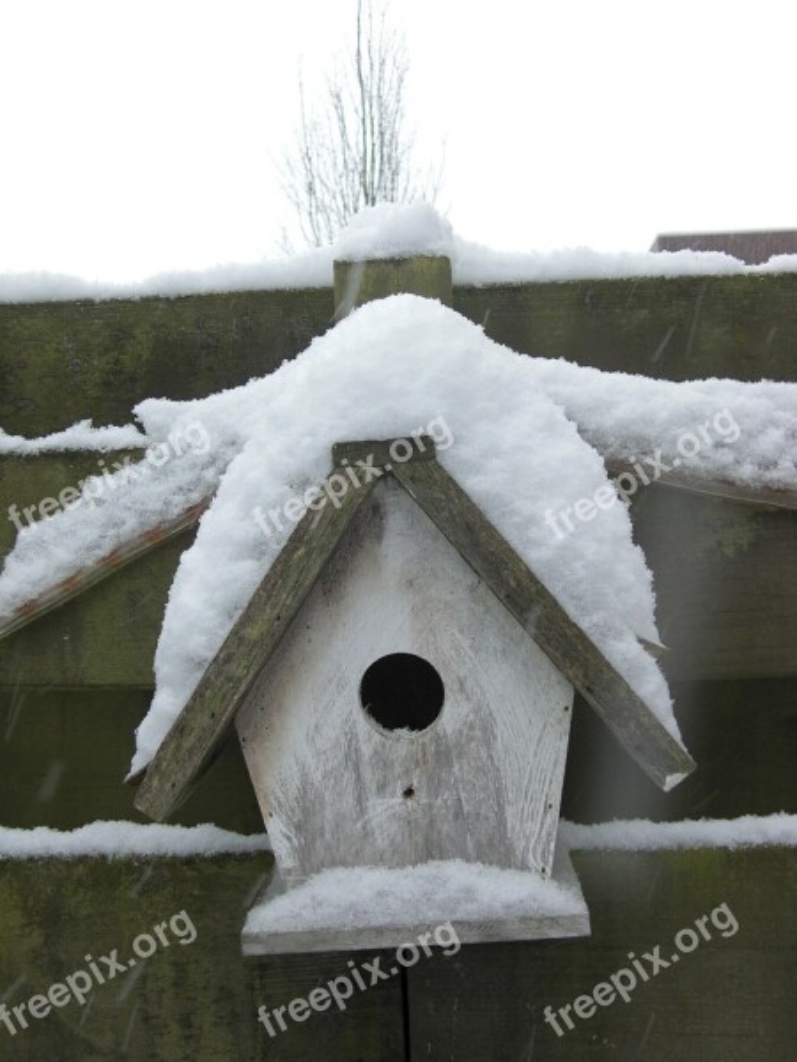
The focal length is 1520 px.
Which is nearer in depth, the birdhouse roof seen at 312,565 or pixel 597,813? Use a full sentence. Answer: Looking at the birdhouse roof seen at 312,565 and pixel 597,813, the camera sits closer to the birdhouse roof seen at 312,565.
Which is at a greater distance from the camera, pixel 18,407 or pixel 410,852? Use a full sentence. Answer: Of pixel 18,407 and pixel 410,852, the one sitting further away is pixel 18,407.
Is pixel 659,882 less than 0.5 metres from the camera? Answer: nope
How much distance lies between the birdhouse roof seen at 312,565 and pixel 597,813, point to point? Use a full sentence. Answer: Measured point to point, the birdhouse roof seen at 312,565 and pixel 597,813 are 0.265 metres apart.
Say how far pixel 659,882 is from pixel 410,852. Use a full sentence. Answer: Measured point to point, pixel 659,882 and pixel 410,852 are 0.158 metres apart.
